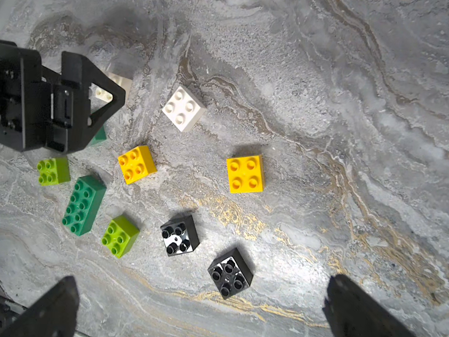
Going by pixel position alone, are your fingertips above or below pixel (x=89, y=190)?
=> below
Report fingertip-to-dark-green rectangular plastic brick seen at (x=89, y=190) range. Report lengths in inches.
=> ~10in
